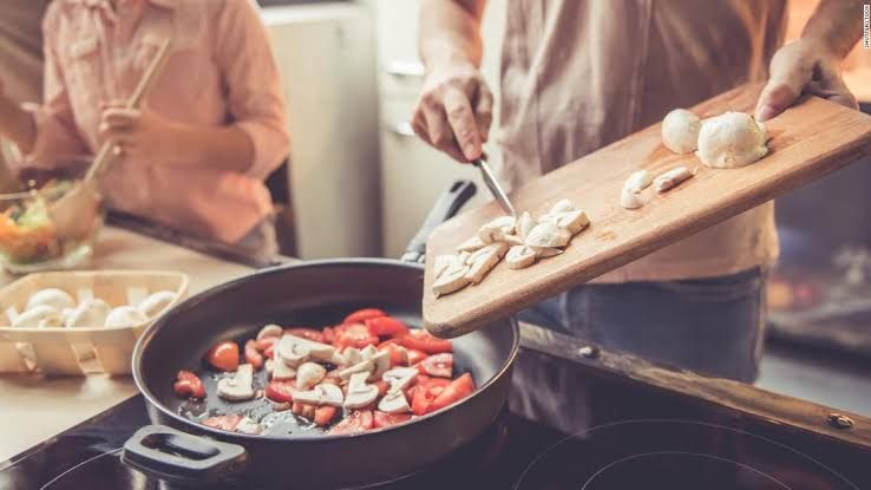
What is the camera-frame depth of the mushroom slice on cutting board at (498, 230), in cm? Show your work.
Edges: (477, 236), (516, 223)
Actual span across the line of sight ≈ 4.5 cm
Span in the image = √((516 − 477)² + (236 − 223)²) = 41 px
Focal length ≈ 750 px
Depth = focal length × actual span ÷ span in the image = 750 × 4.5 ÷ 41 = 82.3 cm
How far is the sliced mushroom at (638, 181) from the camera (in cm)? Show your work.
Edges: (623, 188), (652, 174)
Actual span across the line of sight ≈ 3.5 cm
Span in the image = √((652 − 623)² + (188 − 174)²) = 32 px
Depth = focal length × actual span ÷ span in the image = 750 × 3.5 ÷ 32 = 82.0 cm
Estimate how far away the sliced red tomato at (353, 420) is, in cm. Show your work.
Edges: (329, 430), (373, 425)
Actual span across the line of sight ≈ 4.7 cm
Span in the image = √((373 − 329)² + (430 − 425)²) = 44 px
Depth = focal length × actual span ÷ span in the image = 750 × 4.7 ÷ 44 = 80.1 cm
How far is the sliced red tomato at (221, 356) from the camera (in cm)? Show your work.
Edges: (207, 356), (240, 356)
Actual span across the line of sight ≈ 4.1 cm
Span in the image = 240 − 207 = 33 px
Depth = focal length × actual span ÷ span in the image = 750 × 4.1 ÷ 33 = 93.2 cm
